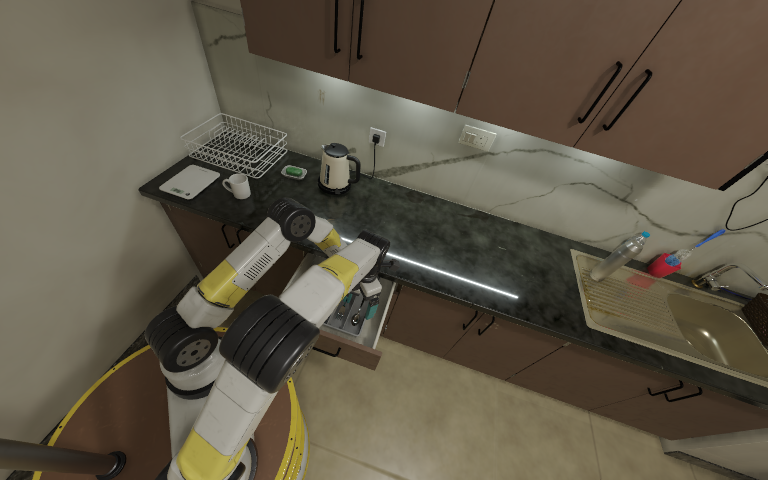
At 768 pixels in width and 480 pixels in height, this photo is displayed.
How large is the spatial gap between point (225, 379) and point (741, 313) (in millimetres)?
2263

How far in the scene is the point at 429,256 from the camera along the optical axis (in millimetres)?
1328

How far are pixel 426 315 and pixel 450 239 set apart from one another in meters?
0.415

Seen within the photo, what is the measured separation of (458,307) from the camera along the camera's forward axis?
1.344m

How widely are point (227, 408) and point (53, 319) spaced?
1.342 metres

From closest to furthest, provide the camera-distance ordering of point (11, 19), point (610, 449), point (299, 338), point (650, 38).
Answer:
point (299, 338), point (650, 38), point (11, 19), point (610, 449)

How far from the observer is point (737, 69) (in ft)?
2.407

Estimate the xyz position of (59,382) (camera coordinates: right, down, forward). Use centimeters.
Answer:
(-143.1, 62.8, 125.0)

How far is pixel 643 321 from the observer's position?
4.207 feet

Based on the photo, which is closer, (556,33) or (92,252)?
(556,33)

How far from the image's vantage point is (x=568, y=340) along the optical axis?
3.886ft

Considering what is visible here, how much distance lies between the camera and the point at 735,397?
1135mm

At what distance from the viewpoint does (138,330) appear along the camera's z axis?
1.576 meters

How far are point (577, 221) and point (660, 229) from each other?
1.173ft

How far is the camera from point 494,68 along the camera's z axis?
2.888 ft

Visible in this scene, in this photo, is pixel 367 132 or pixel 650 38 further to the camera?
pixel 367 132

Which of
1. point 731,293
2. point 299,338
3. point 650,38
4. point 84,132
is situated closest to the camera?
point 299,338

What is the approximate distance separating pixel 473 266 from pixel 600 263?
0.627 meters

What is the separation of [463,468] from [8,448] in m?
1.729

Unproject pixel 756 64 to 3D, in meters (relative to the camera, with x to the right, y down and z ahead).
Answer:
(0.943, -0.444, 0.718)

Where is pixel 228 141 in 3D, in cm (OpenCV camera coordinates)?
(-88.7, -56.2, 161.8)

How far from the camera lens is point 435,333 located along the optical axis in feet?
5.192

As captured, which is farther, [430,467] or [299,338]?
[430,467]
